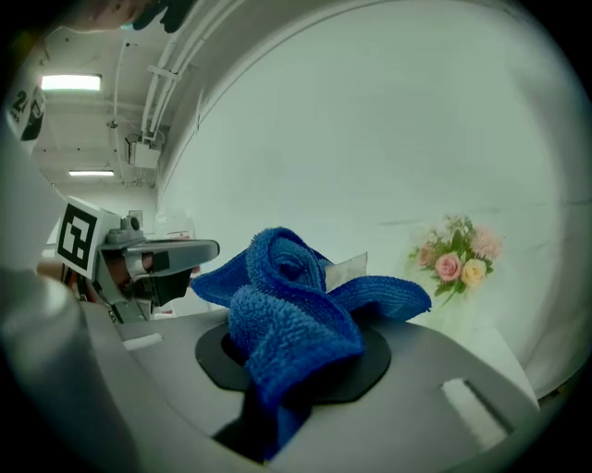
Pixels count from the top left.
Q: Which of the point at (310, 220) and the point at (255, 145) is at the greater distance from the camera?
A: The point at (255, 145)
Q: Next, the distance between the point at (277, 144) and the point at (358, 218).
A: 15.4 inches
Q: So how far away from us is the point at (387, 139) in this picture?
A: 10.8 inches
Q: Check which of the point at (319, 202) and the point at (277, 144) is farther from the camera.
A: The point at (277, 144)
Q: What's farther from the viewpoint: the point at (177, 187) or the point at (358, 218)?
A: The point at (177, 187)
